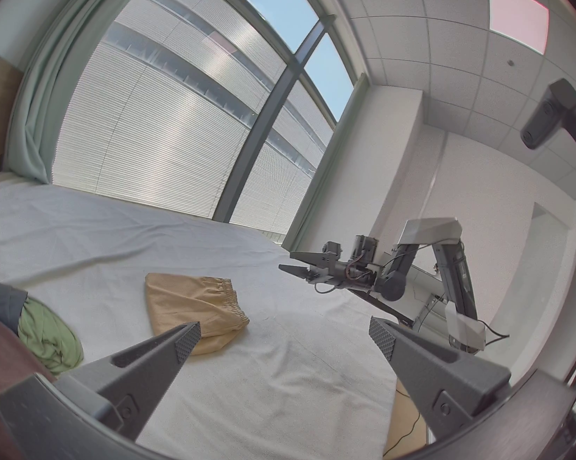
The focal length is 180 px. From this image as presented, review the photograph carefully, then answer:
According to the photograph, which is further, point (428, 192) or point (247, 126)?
point (428, 192)

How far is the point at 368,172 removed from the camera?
80.61 inches

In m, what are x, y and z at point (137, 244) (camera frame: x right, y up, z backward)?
(-0.551, -0.051, -0.540)

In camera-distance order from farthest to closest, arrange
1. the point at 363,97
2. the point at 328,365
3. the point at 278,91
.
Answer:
the point at 363,97
the point at 278,91
the point at 328,365

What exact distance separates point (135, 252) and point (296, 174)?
5.909 ft

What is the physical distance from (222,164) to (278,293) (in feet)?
3.842

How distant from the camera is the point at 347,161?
2.180m

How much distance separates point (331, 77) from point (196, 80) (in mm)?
1721

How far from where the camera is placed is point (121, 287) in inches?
13.15

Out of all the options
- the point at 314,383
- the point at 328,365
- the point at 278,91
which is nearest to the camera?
the point at 314,383

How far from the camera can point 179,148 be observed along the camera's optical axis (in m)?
1.066

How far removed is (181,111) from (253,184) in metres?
0.869

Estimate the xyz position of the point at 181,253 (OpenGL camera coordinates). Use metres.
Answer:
(-0.427, -0.096, -0.661)

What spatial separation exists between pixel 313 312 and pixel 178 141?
1.310 m

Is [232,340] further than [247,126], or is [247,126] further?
[247,126]

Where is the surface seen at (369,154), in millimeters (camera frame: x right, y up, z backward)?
(1022, 942, -2057)

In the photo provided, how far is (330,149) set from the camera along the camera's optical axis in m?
2.122

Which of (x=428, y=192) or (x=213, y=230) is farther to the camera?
(x=428, y=192)

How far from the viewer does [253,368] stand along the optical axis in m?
0.335

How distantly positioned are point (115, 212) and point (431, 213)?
10.760 feet

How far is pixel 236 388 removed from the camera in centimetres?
27.1

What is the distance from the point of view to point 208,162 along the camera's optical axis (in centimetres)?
130.1

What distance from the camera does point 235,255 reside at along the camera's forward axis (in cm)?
91.3
